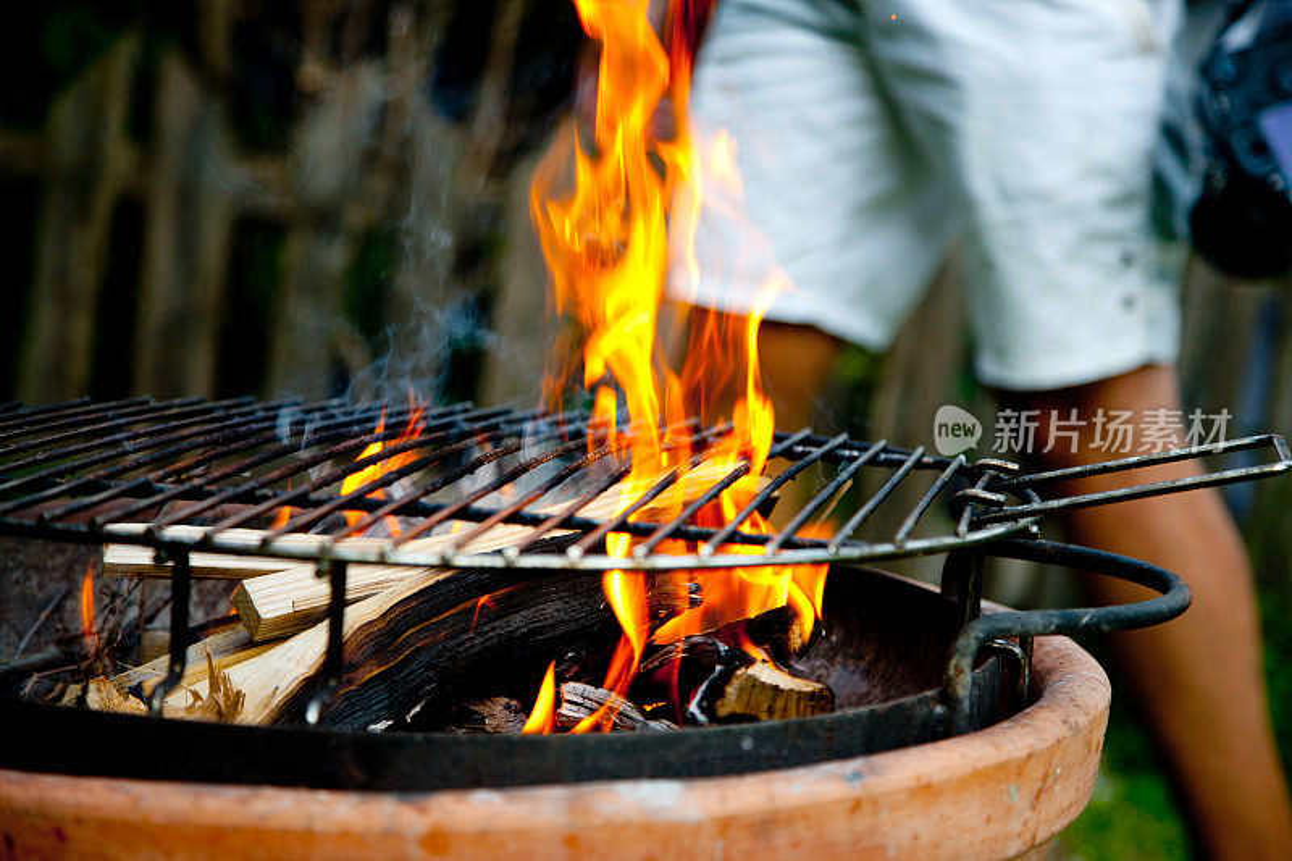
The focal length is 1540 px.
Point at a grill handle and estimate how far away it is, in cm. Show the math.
Location: (1057, 619)
Edges: (947, 664), (1160, 567)
Span in the image = √((1160 − 947)² + (664 − 567)²) = 234 px
Actual span ≈ 10.0 cm
Depth = focal length × actual span / span in the image = 1540 × 10.0 / 234 = 65.8 cm
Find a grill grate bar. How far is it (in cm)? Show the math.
Location: (241, 466)
Edges: (118, 511), (377, 411)
Span in the image = √((377 − 118)² + (511 − 411)²) = 278 px
Actual span ≈ 13.7 cm
Depth = focal length × actual span / span in the image = 1540 × 13.7 / 278 = 75.9 cm
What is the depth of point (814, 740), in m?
0.62
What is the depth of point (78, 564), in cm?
89.3
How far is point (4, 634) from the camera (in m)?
0.87
